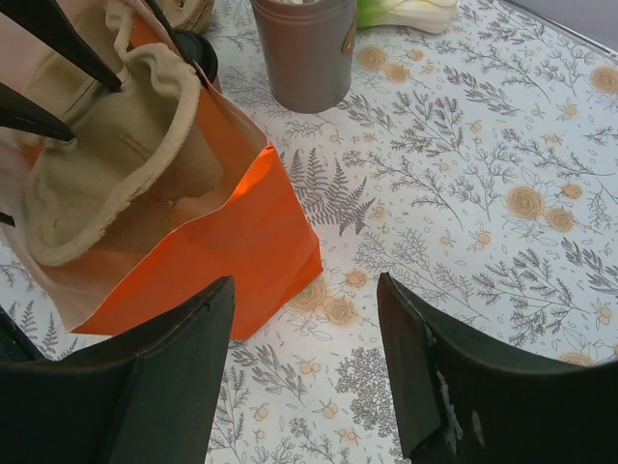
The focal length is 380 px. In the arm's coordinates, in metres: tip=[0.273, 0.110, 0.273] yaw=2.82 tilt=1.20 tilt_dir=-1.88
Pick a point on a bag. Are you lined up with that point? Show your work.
Bag: at (91, 287)
Where the gripper would land if it went straight down: (322, 335)
Gap right in the picture ≈ -0.100 m
Gap up in the picture ≈ 0.003 m
Picture right, in the arm's axes = (cos(yaw), sin(yaw)) = (cos(2.82), sin(2.82)) = (-0.949, 0.316)
Picture up, in the arm's axes = (-sin(yaw), cos(yaw)) = (-0.316, -0.949)
Move = gap right × picture right + gap up × picture up = -0.100 × (-0.949, 0.316) + 0.003 × (-0.316, -0.949) = (0.094, -0.034) m
Goal = tip + move = (0.273, 0.110) + (0.094, -0.034) = (0.367, 0.076) m
Length of the move = √(0.094² + (-0.034)²) = 0.100 m
Lined up (within 0.02 m)? 0.100 ≥ 0.02, so no
